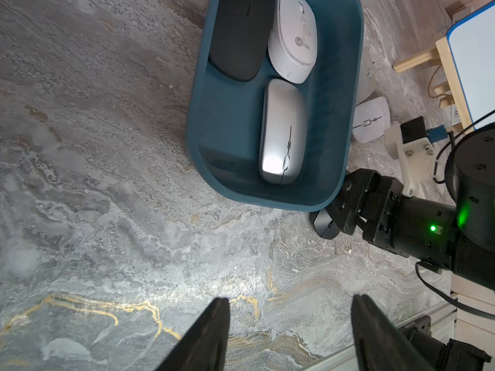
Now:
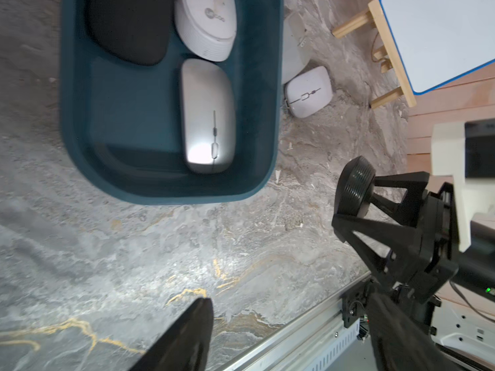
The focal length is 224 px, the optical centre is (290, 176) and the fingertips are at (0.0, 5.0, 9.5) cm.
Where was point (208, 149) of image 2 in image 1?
[281, 160]
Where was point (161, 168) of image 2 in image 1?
[236, 173]
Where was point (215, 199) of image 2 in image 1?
[285, 206]
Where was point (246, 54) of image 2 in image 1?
[319, 80]
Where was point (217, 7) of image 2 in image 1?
[304, 36]
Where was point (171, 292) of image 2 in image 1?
[228, 295]
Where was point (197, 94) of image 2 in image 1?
[277, 110]
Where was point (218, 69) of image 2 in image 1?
[296, 90]
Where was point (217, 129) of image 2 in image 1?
[291, 143]
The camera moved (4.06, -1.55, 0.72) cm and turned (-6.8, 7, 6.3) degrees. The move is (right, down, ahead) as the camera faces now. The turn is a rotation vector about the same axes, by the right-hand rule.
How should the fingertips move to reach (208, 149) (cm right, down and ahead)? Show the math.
Same point in image 1: (281, 160)
Lens distortion: small
With the camera's turn undone = (281, 160) rotated by (6.8, -7, -6.3) degrees = (250, 135)
Parallax in x = 250 - 208 = 42 px
Pixels from centre = 250 - 290 = -40 px
Depth = (focal length * move right - pixels from centre * move ahead) / parallax = (224 * 4.06 - (-40) * 0.72) / 42 = (909.44 - (-28.8)) / 42 = 938.24 / 42 = 22.3 cm
Right of the camera = (x - centre x) * depth / focal length = (208 - 290) * 22.3 / 224 = -8.2 cm
Down from the camera = (y - centre y) * depth / focal length = (149 - 176) * 22.3 / 224 = -2.7 cm
Offset = (right, down, depth) - fingertips = (-8.2, -2.7, 22.3) - (0.0, 5.0, 9.5) = (-8.2, -7.7, 12.8) cm
Would the fingertips close on that exact spot? no
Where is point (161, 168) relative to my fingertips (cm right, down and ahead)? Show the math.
Same point in image 1: (236, 173)
Lens distortion: small
With the camera's turn undone = (236, 173) rotated by (6.8, -7, -6.3) degrees = (204, 153)
Parallax in x = 204 - 161 = 43 px
Pixels from centre = 204 - 290 = -86 px
Depth = (focal length * move right - pixels from centre * move ahead) / parallax = (224 * 4.06 - (-86) * 0.72) / 43 = (909.44 - (-61.92)) / 43 = 971.36 / 43 = 22.6 cm
Right of the camera = (x - centre x) * depth / focal length = (161 - 290) * 22.6 / 224 = -13.0 cm
Down from the camera = (y - centre y) * depth / focal length = (168 - 176) * 22.6 / 224 = -0.8 cm
Offset = (right, down, depth) - fingertips = (-13.0, -0.8, 22.6) - (0.0, 5.0, 9.5) = (-13.0, -5.8, 13.1) cm
Would the fingertips close on that exact spot? no
